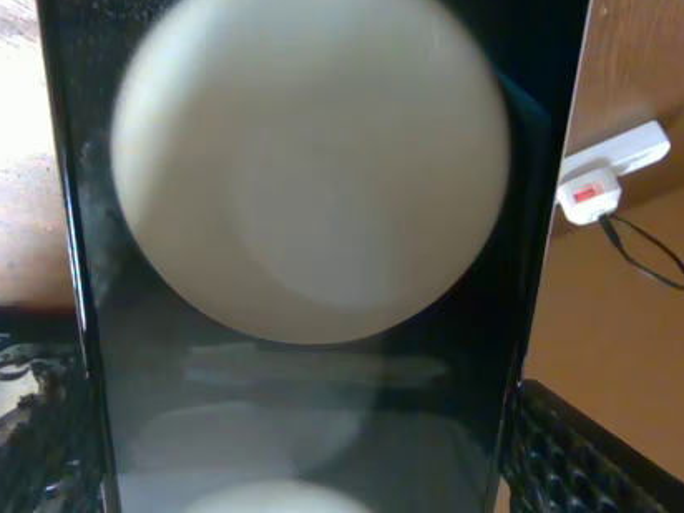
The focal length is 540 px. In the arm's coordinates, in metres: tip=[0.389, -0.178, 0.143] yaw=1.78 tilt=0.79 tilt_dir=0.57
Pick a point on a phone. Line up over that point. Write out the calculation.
Phone: at (354, 422)
Spot straight below the gripper: (307, 405)
Offset right in the image ≈ 0.006 m
Offset up in the image ≈ 0.002 m
Image right, in the arm's axes = (cos(yaw), sin(yaw)) = (cos(1.78), sin(1.78)) = (-0.208, 0.978)
Image up, in the arm's axes = (-sin(yaw), cos(yaw)) = (-0.978, -0.208)
Move = offset right × image right + offset up × image up = 0.006 × (-0.208, 0.978) + 0.002 × (-0.978, -0.208) = (-0.003, 0.005) m
Target = tip + move = (0.389, -0.178) + (-0.003, 0.005) = (0.386, -0.173) m
Length of the move = √((-0.003)² + 0.005²) = 0.006 m
Lined up already (within 0.02 m)? 0.006 < 0.02, so yes
